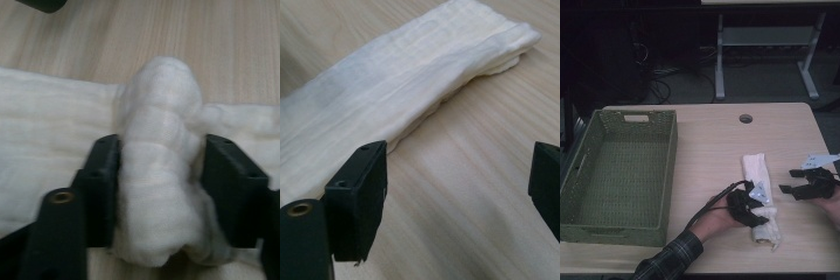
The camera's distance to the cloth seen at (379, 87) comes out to 163 millimeters.
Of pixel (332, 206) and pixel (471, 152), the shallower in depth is pixel (332, 206).
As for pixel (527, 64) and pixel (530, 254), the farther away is pixel (527, 64).
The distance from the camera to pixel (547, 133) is 148 millimeters.
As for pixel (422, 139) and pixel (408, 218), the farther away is pixel (422, 139).
